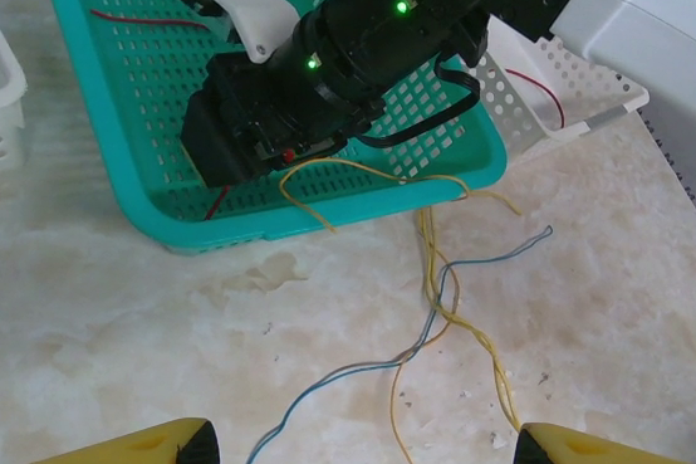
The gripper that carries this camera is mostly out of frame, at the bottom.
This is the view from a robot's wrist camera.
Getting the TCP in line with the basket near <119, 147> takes 4.7 in left and 0.7 in up.
